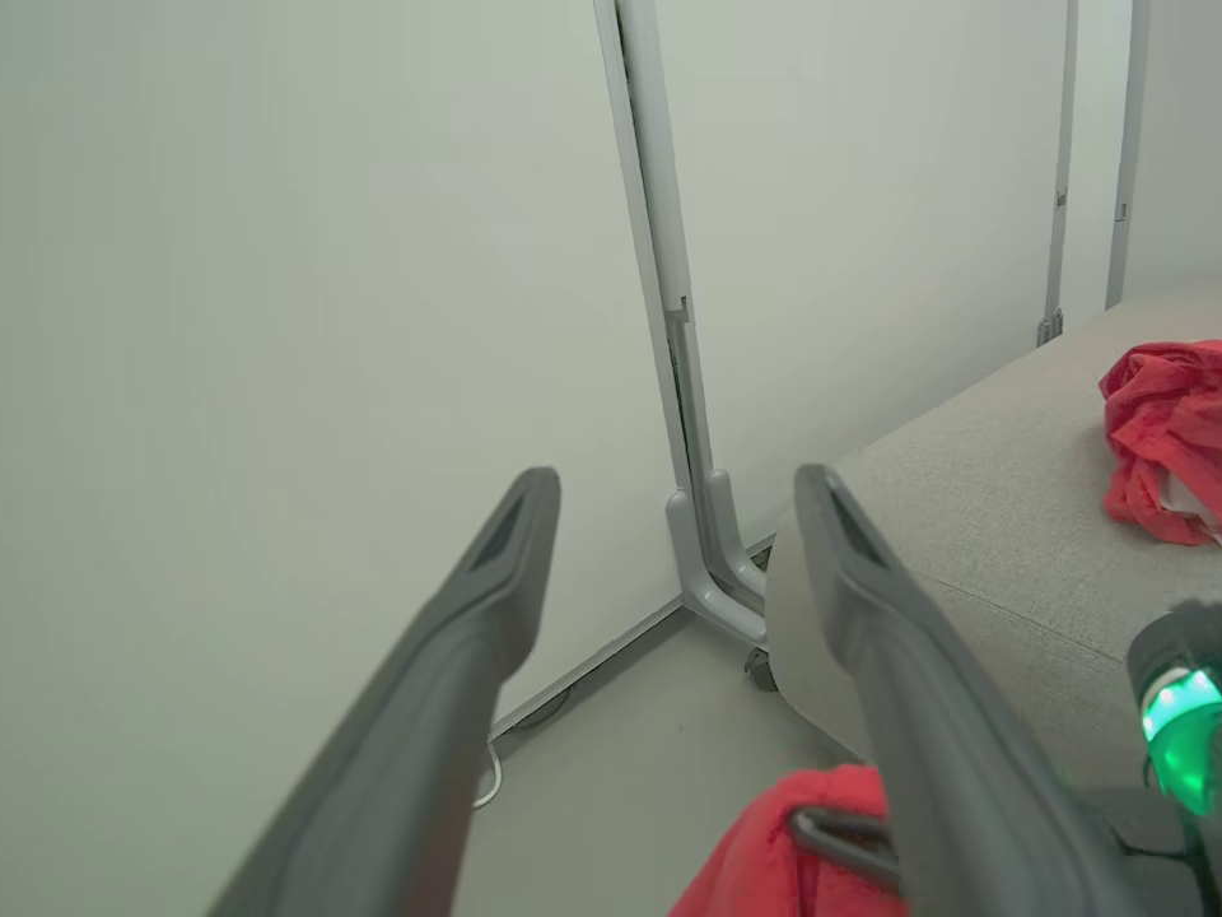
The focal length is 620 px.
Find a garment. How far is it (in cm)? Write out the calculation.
Pixel: (1195, 424)
Opposite edges: (1194, 343), (1203, 543)
Size in the image = √((1203 − 1194)² + (543 − 343)²) = 200 px
Real size ≈ 14.2 cm
Depth = focal length × real size ÷ size in the image = 620 × 14.2 ÷ 200 = 44.0 cm
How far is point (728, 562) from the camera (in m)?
0.955
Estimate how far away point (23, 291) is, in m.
0.414
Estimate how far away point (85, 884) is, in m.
0.506
